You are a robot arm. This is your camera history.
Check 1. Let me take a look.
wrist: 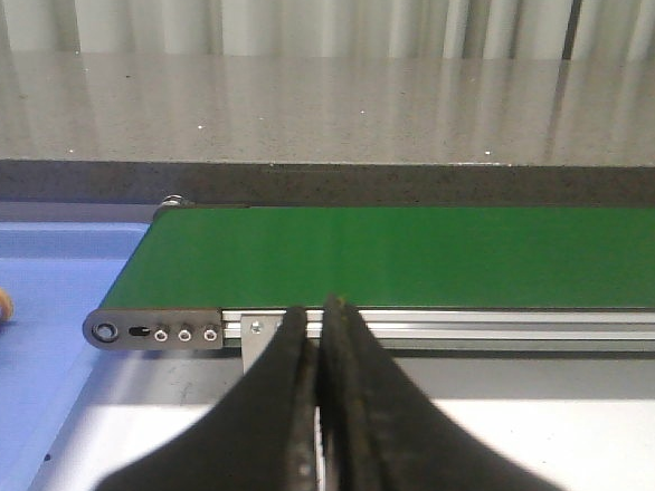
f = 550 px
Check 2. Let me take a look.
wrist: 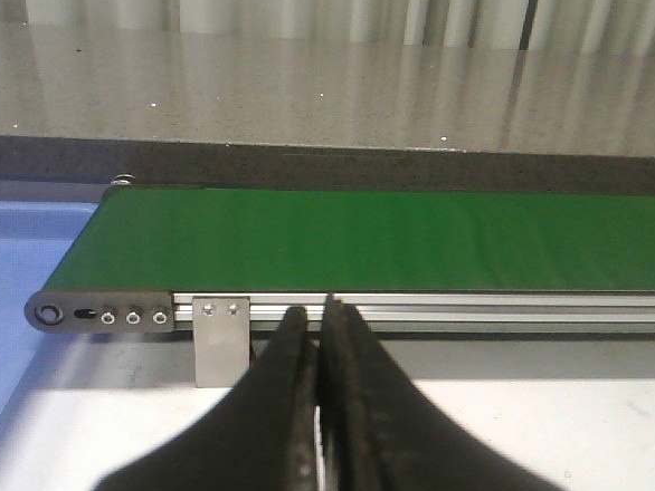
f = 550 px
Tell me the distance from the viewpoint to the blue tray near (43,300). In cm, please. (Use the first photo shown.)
46 centimetres
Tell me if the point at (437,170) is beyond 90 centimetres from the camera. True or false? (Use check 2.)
false
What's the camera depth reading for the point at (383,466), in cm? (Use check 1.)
7 centimetres
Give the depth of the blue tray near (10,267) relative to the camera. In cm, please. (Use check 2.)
46 centimetres
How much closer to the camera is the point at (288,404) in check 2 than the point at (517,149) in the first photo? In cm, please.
46 centimetres
